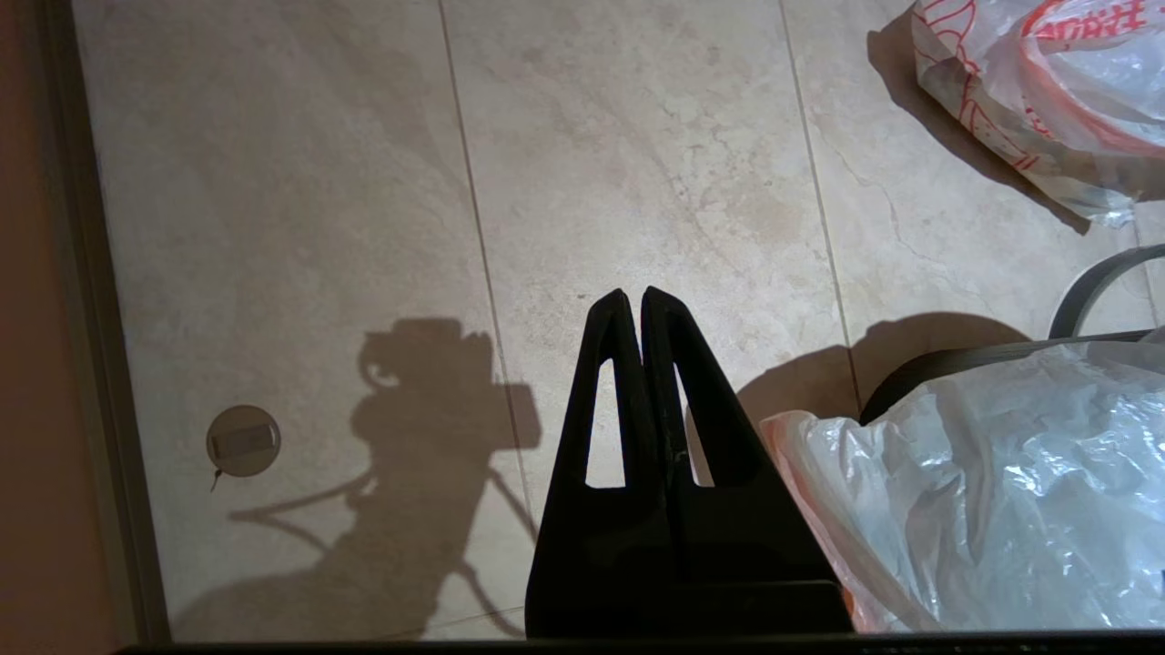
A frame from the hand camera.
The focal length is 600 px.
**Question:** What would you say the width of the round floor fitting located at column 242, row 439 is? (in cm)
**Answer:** ~6.0 centimetres

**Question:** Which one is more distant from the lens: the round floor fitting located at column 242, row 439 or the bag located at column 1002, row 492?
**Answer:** The round floor fitting

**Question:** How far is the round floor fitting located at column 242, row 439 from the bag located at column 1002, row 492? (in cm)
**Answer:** ~52.4 centimetres

